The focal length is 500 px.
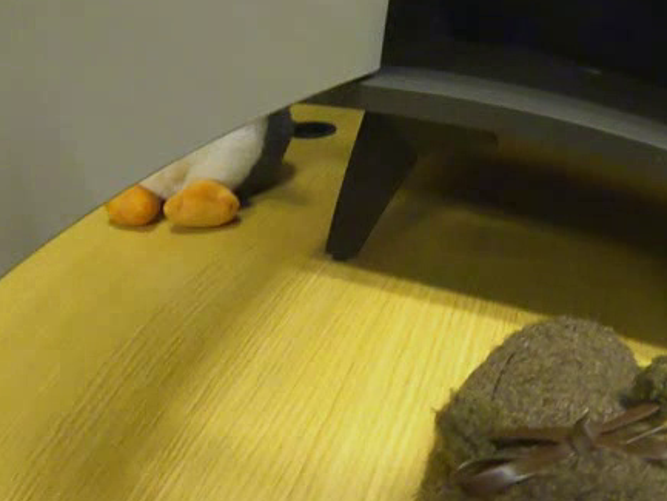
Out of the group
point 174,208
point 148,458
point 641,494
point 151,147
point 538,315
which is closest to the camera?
point 641,494

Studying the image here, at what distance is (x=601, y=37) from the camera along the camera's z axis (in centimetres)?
34.5

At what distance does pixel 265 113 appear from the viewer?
0.516 ft

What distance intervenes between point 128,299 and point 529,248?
0.250m

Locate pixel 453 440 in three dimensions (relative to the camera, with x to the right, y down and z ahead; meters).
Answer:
(0.034, 0.064, 0.133)

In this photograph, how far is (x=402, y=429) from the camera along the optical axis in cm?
18.8

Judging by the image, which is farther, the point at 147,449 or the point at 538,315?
the point at 538,315

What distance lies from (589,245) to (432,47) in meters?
0.190

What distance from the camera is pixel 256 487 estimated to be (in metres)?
0.169

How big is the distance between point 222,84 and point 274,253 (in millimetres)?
179

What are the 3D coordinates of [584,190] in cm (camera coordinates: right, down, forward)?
(21.3, -6.9, 39.2)

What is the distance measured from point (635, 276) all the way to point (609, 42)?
0.793 ft

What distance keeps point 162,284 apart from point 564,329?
0.732 feet

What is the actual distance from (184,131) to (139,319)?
16.4cm

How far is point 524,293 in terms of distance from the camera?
262 millimetres

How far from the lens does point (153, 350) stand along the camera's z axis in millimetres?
236

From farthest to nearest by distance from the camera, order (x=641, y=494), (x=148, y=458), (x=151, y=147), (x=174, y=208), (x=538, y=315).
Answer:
(x=174, y=208)
(x=538, y=315)
(x=148, y=458)
(x=151, y=147)
(x=641, y=494)

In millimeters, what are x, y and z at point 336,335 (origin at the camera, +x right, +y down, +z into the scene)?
(1, 47, 239)

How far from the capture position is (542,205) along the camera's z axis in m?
0.357

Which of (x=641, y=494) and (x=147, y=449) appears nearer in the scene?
(x=641, y=494)

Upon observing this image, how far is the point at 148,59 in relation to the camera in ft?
0.346

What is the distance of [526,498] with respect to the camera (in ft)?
0.312

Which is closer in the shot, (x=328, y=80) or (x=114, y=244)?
(x=328, y=80)
